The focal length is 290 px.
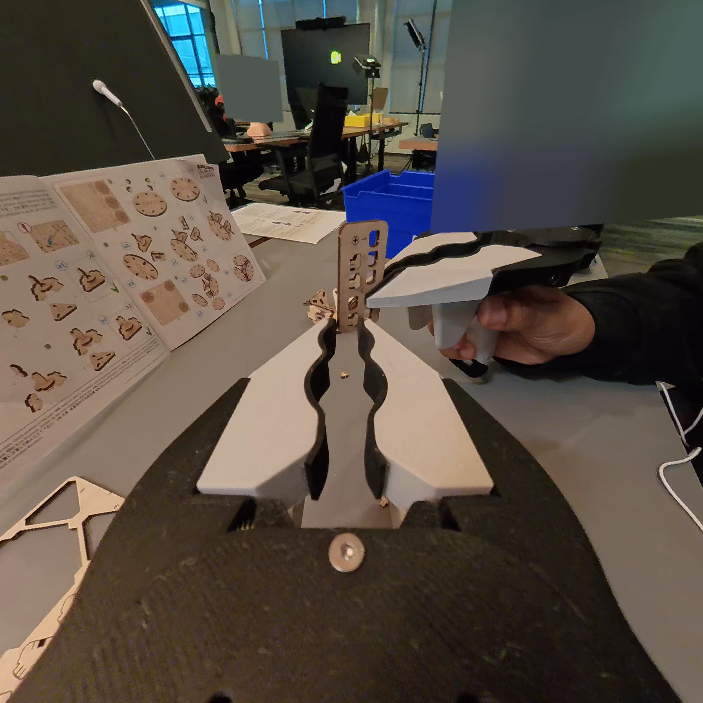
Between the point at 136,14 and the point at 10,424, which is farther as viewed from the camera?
the point at 136,14

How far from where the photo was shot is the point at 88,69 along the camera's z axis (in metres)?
0.282

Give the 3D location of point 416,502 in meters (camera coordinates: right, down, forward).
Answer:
(0.013, 0.031, 0.061)

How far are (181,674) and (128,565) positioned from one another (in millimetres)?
22

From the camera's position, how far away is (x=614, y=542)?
0.180 m

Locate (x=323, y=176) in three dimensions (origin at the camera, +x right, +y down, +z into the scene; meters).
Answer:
(-0.205, -1.299, 2.186)

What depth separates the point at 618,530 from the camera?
0.609 feet

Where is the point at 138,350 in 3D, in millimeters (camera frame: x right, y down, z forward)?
(-203, -1, 280)

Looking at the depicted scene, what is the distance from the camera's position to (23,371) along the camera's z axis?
0.205 meters

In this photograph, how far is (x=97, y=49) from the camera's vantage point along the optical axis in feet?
0.954

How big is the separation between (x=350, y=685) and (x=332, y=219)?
0.734 meters

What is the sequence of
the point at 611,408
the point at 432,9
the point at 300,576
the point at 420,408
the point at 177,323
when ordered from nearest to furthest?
1. the point at 300,576
2. the point at 420,408
3. the point at 611,408
4. the point at 177,323
5. the point at 432,9

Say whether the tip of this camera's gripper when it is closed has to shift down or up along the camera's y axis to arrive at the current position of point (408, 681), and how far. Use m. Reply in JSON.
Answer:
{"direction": "down", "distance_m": 0.057}

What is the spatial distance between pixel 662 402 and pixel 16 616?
475 mm

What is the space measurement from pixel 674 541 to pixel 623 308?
16.6 cm

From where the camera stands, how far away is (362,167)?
4568 millimetres

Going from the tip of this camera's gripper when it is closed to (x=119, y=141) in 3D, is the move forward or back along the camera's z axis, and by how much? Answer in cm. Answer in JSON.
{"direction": "forward", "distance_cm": 14.7}

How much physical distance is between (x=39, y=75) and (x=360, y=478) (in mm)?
427

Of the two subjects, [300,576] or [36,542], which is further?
[36,542]

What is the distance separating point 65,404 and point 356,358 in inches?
9.50

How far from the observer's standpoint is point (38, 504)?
191mm

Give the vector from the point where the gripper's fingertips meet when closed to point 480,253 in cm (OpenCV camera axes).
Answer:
(7.2, -4.0, 1.1)

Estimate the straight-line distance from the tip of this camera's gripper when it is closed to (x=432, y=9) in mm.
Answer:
7536

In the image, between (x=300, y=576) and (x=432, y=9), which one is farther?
(x=432, y=9)

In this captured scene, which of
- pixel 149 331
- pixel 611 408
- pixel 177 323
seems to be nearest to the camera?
pixel 611 408

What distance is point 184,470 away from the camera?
67 millimetres

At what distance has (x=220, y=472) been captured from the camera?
2.64 inches
